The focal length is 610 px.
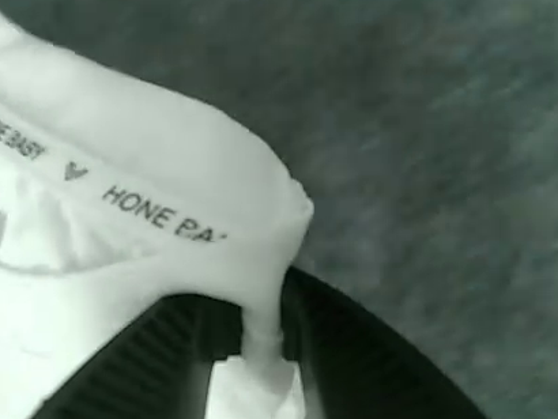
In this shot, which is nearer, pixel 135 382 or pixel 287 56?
pixel 135 382

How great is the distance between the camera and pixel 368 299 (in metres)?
0.198

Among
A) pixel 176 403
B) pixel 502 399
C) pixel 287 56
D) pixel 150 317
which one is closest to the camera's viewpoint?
pixel 176 403

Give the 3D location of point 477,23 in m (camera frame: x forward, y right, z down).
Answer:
(0.173, 0.057, -0.053)

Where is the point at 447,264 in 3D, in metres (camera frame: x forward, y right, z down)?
(0.192, 0.053, 0.017)

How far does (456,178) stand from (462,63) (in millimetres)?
35

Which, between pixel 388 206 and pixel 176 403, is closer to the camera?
pixel 176 403

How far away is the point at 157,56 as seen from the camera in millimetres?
185

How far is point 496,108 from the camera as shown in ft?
0.587

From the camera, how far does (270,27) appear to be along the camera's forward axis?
0.589ft

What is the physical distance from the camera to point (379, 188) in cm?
18.8

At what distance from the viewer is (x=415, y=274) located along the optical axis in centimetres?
19.4

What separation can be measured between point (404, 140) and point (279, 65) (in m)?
0.044

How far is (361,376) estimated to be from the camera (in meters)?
0.099

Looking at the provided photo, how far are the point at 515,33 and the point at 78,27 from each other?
12.9 centimetres

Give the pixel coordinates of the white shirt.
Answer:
(19,256)

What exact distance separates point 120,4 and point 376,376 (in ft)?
0.447

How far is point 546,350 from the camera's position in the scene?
0.642 feet
